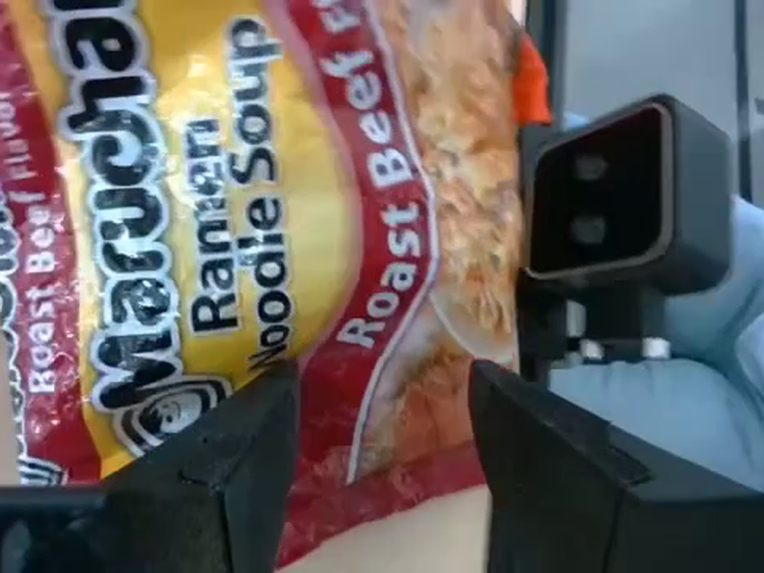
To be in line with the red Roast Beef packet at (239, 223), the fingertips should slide 0.03 m to the left.
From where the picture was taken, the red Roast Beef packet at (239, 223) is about 0.09 m away.
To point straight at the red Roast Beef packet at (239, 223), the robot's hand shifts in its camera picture up.
